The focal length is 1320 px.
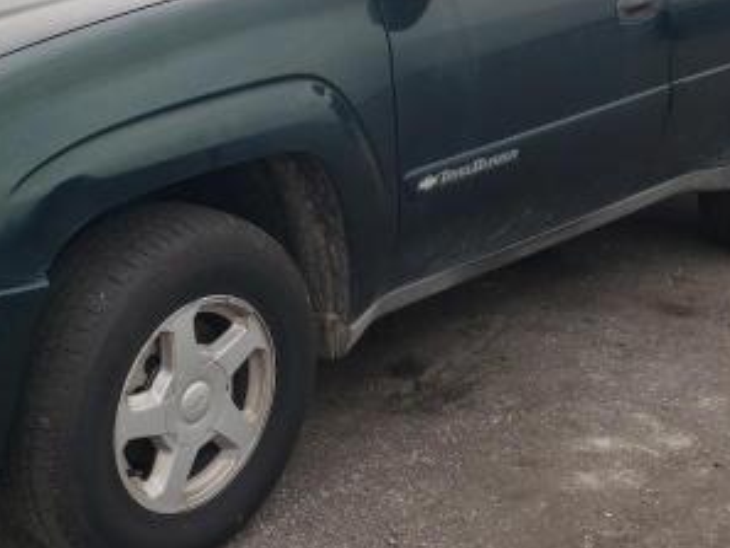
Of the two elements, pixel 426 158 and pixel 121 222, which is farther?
pixel 426 158

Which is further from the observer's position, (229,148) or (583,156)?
(583,156)

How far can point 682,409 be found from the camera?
12.1 feet

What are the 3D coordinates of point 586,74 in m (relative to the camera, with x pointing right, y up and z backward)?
(0.58, 0.53, -3.56)

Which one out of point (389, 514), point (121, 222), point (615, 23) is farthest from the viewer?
point (615, 23)

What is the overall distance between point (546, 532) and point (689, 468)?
512mm

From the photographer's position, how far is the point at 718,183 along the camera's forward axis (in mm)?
4460

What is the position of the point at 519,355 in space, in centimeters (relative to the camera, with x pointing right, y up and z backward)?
(45, -23, -396)

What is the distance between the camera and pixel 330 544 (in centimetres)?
293

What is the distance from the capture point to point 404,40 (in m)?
3.01

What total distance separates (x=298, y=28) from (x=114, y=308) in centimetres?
76

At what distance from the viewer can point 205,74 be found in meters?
2.56

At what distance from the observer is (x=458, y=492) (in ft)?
10.4

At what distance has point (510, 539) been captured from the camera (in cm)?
299

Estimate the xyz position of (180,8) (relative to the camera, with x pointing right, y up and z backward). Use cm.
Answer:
(-37, 53, -259)

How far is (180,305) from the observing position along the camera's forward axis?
2.54 metres

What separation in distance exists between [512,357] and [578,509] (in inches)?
33.7

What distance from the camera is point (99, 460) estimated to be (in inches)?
97.6

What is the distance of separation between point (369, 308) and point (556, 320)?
1.23m

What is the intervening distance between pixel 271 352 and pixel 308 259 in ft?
0.96

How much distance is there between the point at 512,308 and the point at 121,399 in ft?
6.66

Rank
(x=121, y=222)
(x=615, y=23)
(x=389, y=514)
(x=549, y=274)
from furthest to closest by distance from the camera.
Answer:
(x=549, y=274) → (x=615, y=23) → (x=389, y=514) → (x=121, y=222)

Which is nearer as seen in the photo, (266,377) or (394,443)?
(266,377)
